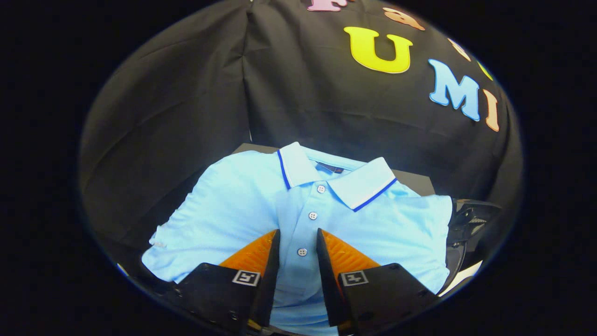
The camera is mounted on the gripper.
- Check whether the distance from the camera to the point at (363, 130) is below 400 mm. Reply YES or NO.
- NO
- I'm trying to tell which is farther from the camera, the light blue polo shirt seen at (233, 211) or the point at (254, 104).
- My answer is the point at (254, 104).
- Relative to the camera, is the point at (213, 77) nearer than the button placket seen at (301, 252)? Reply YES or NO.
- NO
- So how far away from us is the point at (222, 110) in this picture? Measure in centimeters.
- About 53.9 cm from the camera.
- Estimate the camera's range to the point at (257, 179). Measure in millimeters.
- It's 211 mm away.
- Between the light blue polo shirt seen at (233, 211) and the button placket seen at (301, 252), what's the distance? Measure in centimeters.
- About 10.2 cm apart.
